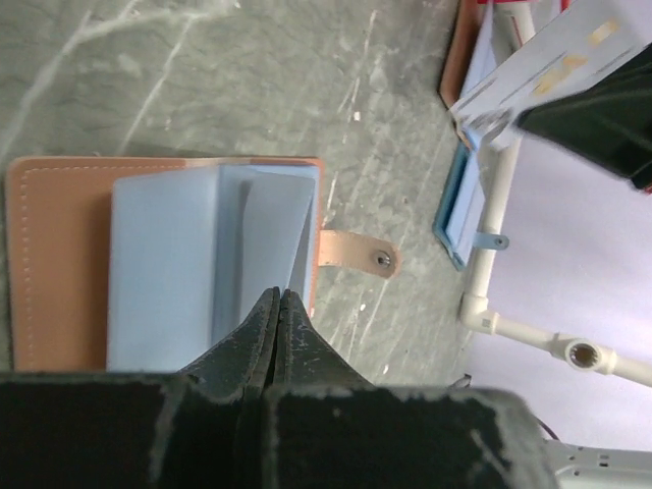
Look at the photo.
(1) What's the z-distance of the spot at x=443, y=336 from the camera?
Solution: 0.589 m
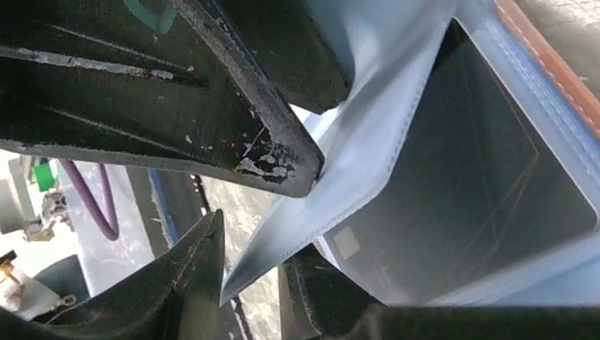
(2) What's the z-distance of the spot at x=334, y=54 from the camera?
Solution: 0.151 m
